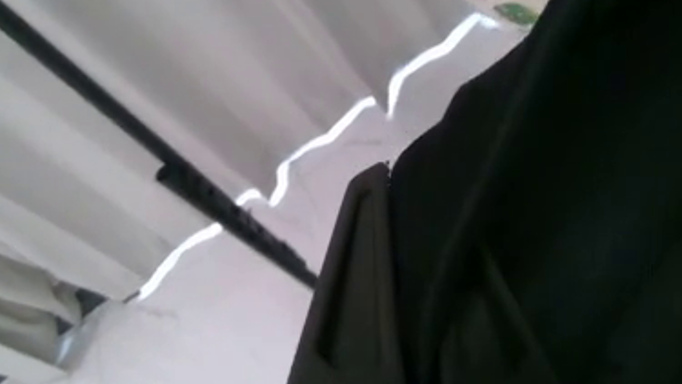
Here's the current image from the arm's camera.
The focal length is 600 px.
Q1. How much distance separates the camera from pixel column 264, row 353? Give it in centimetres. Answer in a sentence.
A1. From the lens, pixel column 264, row 353 is about 140.2 centimetres away.

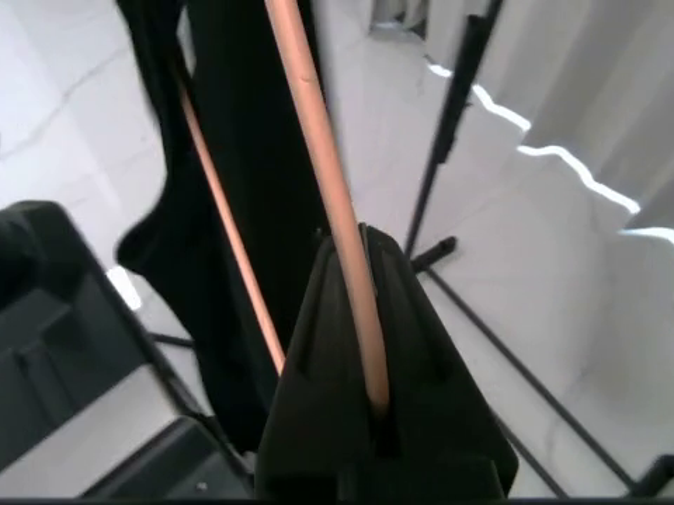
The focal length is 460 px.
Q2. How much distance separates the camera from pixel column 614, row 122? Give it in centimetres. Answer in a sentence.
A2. From the lens, pixel column 614, row 122 is about 135.3 centimetres away.

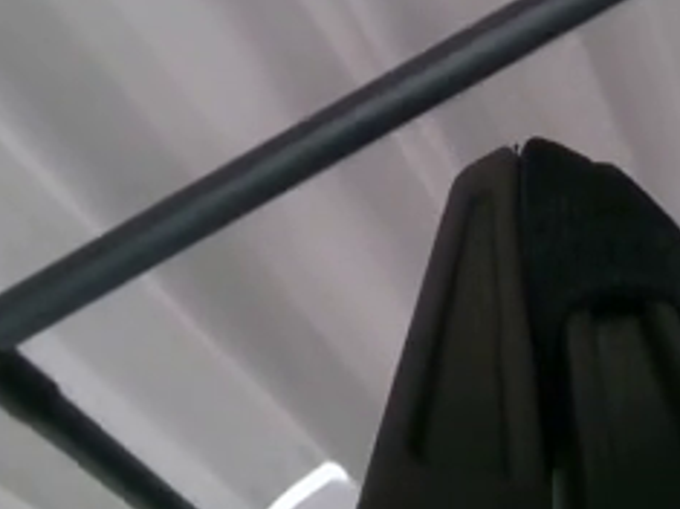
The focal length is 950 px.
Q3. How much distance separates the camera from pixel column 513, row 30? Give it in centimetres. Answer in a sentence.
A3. From the lens, pixel column 513, row 30 is about 42.5 centimetres away.

